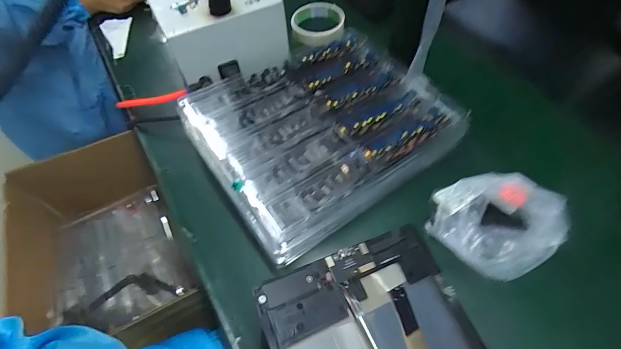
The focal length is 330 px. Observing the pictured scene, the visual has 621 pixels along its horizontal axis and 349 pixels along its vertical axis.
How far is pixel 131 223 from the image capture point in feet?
2.679

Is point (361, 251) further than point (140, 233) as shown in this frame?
No

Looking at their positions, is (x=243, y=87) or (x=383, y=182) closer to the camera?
(x=383, y=182)

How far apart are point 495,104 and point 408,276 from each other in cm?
40.3

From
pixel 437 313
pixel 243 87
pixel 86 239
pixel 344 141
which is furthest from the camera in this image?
pixel 86 239

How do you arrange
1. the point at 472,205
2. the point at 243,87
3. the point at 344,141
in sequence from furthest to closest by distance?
the point at 243,87 → the point at 344,141 → the point at 472,205

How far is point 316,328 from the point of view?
0.225m

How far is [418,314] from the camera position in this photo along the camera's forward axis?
25.3 cm

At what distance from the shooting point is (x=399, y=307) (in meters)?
0.253

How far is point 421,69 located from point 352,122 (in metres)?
0.130

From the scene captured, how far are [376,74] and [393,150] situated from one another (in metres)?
0.125

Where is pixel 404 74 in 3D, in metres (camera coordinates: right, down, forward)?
(0.124, -0.132, 0.438)

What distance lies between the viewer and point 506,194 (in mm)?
344

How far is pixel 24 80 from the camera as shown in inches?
26.38

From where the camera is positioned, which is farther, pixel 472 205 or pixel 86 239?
pixel 86 239

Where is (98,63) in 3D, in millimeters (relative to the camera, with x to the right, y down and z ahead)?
(-479, -251, 752)

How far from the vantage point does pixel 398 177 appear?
36.4 centimetres

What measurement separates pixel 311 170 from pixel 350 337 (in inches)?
6.66

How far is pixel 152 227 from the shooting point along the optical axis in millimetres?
826

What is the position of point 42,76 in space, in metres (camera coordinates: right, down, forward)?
(-0.552, -0.203, 0.684)

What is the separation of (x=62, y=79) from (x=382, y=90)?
678 millimetres

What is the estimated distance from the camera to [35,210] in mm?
730

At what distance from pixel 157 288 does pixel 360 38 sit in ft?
1.961
